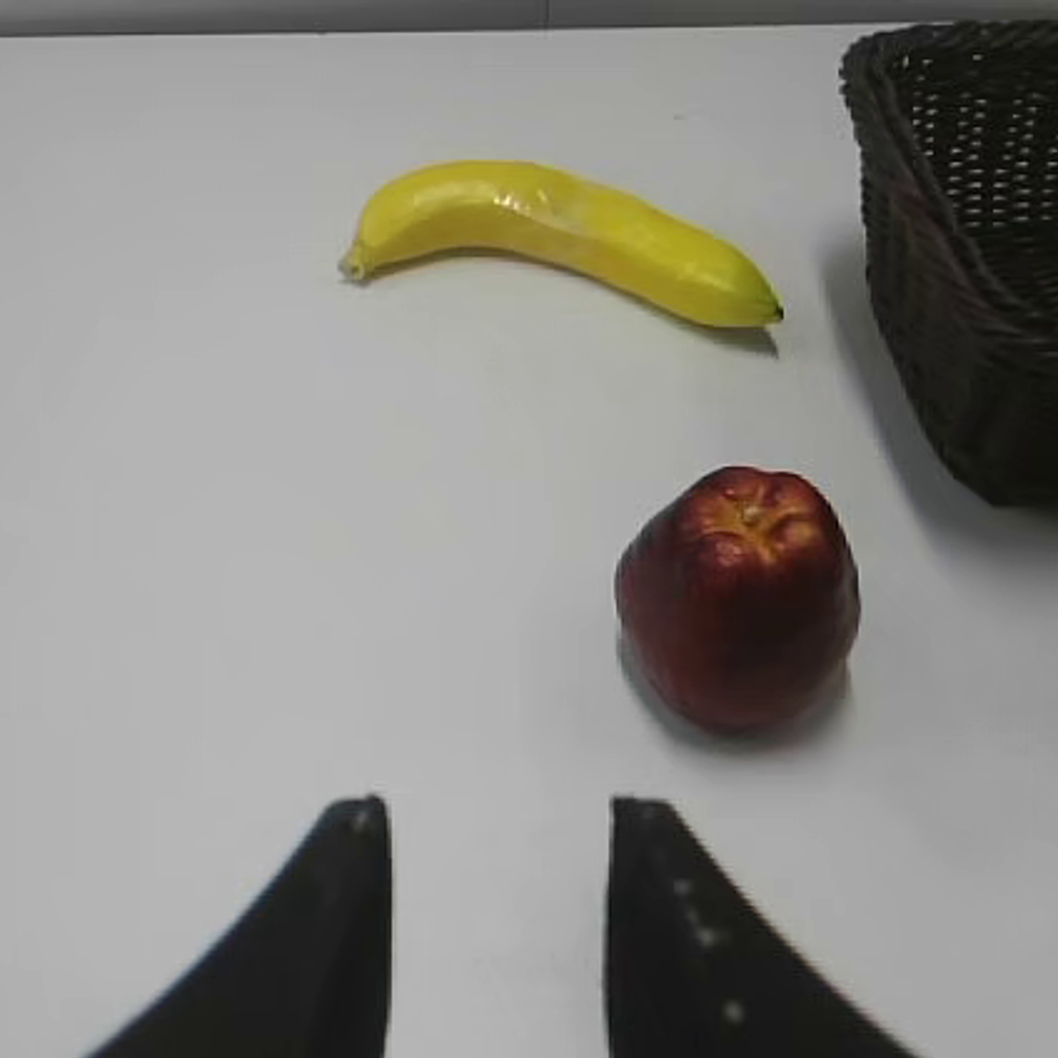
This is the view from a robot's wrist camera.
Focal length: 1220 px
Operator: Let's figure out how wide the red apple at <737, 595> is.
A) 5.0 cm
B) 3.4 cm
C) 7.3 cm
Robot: C
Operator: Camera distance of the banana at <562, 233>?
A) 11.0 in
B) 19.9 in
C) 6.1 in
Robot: B
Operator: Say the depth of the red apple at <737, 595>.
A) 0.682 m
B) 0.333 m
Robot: B
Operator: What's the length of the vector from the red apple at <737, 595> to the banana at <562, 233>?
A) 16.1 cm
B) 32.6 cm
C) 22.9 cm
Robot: C
